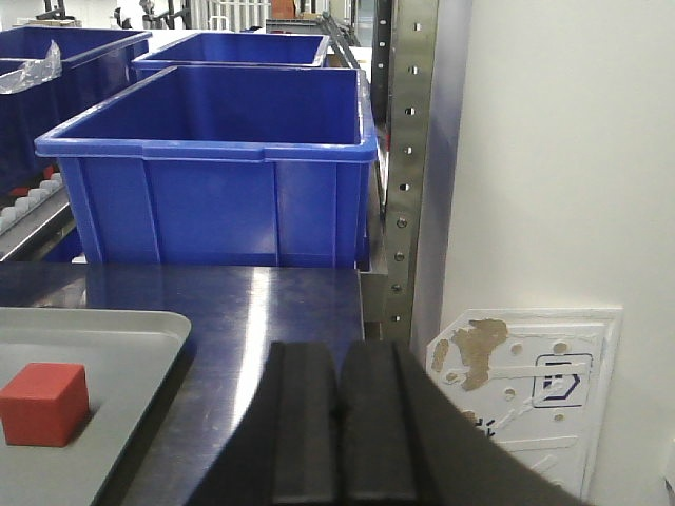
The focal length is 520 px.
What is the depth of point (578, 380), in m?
0.837
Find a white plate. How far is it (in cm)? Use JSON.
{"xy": [533, 391], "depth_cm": 83.7}
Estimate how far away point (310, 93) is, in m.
0.923
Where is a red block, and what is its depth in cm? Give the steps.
Location: (42, 403)
Edge pixels: (44, 363), (44, 446)
Apparent span = 446 - 363 = 83 px
Real span ≈ 4.8 cm
Distance = focal length × real span / apparent span = 520 × 4.8 / 83 = 30.1 cm
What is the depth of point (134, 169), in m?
0.538
